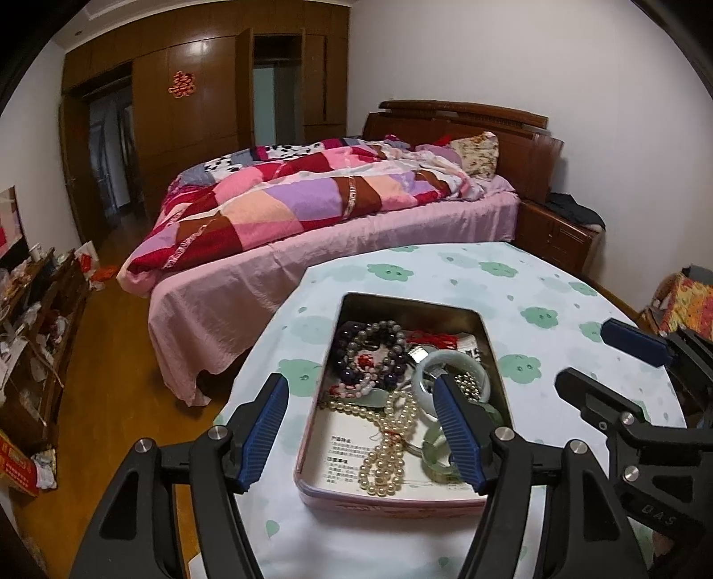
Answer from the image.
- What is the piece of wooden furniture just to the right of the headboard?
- A nightstand
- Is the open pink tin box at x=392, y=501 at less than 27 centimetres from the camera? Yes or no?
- yes
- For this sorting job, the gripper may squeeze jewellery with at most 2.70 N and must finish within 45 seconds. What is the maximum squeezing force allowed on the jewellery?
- 2.70 N
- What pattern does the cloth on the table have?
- Green cloud-like blotches on white
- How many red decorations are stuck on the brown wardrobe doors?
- There is one red decoration.
